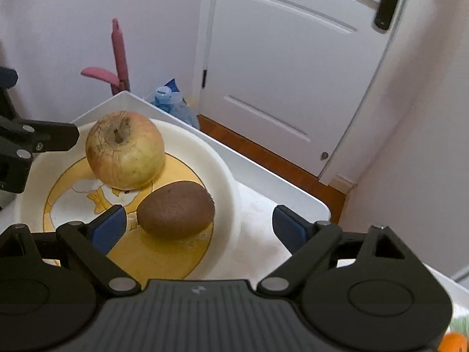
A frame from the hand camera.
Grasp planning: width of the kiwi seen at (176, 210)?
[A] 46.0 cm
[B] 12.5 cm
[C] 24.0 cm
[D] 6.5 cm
D
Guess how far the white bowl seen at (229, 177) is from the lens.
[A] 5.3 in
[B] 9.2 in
B
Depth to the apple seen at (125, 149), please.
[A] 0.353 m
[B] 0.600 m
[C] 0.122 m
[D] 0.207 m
D
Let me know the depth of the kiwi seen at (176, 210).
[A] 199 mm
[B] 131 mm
A
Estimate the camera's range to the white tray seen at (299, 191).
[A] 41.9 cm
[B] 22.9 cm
B
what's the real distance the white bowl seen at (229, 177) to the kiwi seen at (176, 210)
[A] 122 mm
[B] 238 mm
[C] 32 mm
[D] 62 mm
D
